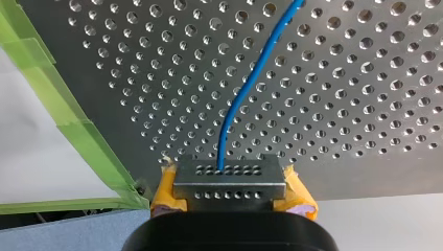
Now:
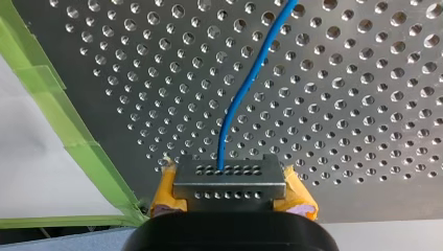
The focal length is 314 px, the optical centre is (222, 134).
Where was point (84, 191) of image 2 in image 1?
[79, 173]
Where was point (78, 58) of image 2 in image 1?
[67, 28]
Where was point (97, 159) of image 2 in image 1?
[91, 138]
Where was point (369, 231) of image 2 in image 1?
[368, 208]
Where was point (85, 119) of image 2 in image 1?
[76, 96]
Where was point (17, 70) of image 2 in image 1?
[5, 44]
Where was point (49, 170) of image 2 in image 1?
[43, 152]
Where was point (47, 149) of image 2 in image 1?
[39, 128]
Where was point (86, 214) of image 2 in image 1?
[82, 198]
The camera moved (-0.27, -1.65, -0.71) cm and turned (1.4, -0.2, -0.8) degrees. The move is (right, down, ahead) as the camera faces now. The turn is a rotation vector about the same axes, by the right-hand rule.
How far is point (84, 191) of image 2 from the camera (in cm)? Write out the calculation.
Same point in image 1: (79, 173)
Lens distortion: small
Corrected for the turn = (79, 173) rotated by (-1.4, 0.2, 0.8) degrees = (79, 179)
Parallax in y = 179 - 191 = -12 px
Pixels from centre = 179 - 134 = 45 px
Depth = (focal length × move down - pixels from centre × move ahead) / parallax = (314 × (-1.65) - 45 × (-0.71)) / (-12) = (-518.1 - (-31.95)) / (-12) = -486.15 / (-12) = 40.5 cm
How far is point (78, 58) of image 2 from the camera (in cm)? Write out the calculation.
Same point in image 1: (67, 28)
Lens distortion: small
Corrected for the turn = (67, 28) rotated by (-1.4, 0.2, 0.8) degrees = (71, 35)
Parallax in y = 35 - 58 = -23 px
Pixels from centre = 35 - 134 = -99 px
Depth = (focal length × move down - pixels from centre × move ahead) / parallax = (314 × (-1.65) - (-99) × (-0.71)) / (-23) = (-518.1 - 70.29) / (-23) = -588.39 / (-23) = 25.6 cm
